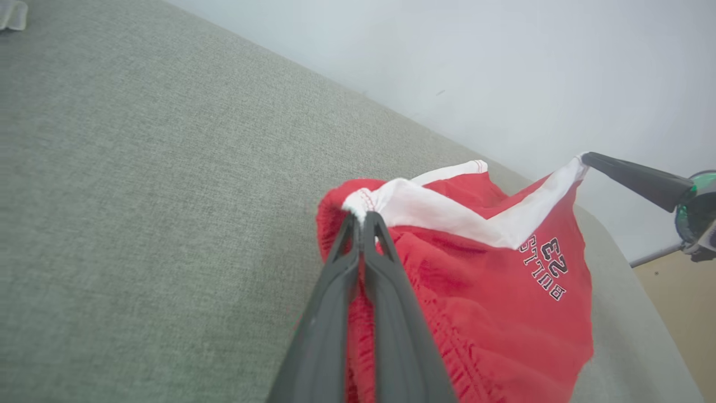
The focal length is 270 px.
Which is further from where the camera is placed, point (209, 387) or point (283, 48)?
point (283, 48)

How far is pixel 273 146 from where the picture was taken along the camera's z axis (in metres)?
0.19

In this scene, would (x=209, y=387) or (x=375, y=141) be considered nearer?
(x=209, y=387)

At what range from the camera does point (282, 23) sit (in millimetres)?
380

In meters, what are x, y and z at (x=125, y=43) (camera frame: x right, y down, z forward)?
(-0.165, -0.120, 0.179)

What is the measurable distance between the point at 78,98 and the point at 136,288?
0.387 ft

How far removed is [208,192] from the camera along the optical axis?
0.15 metres

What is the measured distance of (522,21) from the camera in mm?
388

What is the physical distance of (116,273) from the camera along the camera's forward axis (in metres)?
0.11

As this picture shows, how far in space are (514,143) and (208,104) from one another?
22.72 inches

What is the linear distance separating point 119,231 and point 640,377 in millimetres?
512

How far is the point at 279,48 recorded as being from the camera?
1.330 ft

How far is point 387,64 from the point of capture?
43.2 cm

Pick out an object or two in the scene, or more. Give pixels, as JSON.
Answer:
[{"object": "garment", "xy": [492, 303]}]

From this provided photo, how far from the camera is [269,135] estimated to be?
19.5cm

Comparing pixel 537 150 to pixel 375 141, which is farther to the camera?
pixel 537 150

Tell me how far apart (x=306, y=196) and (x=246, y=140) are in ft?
0.18

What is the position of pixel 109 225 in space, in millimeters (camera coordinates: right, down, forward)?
(-113, 5, 118)
